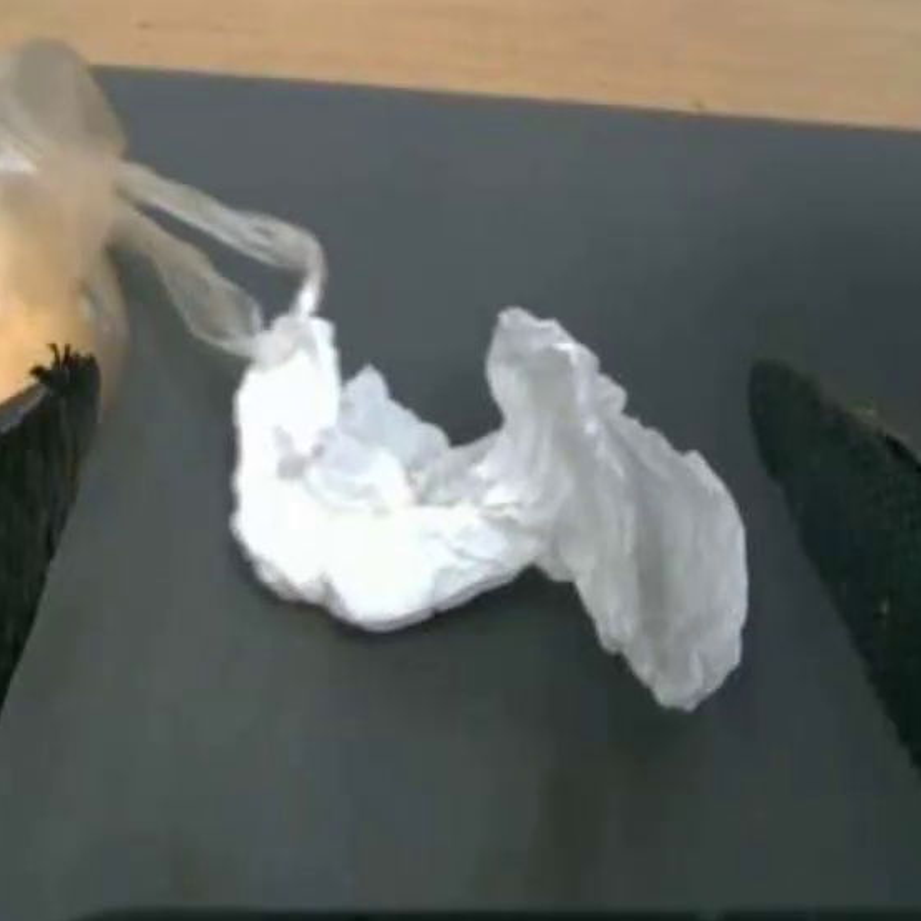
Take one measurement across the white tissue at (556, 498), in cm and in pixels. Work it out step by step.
True size ≈ 11.2 cm
Edges: (236, 416), (744, 546)
Size in the image = √((744 − 236)² + (546 − 416)²) = 524 px
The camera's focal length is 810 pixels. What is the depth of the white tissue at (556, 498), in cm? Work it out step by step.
Distance from the camera = focal length × true size / size in the image = 810 × 11.2 / 524 = 17.3 cm
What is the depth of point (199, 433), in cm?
21.0
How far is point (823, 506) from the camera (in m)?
0.109
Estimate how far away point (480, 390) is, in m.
0.224
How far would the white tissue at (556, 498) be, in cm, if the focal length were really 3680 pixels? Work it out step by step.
Distance from the camera = focal length × true size / size in the image = 3680 × 11.2 / 524 = 78.7 cm
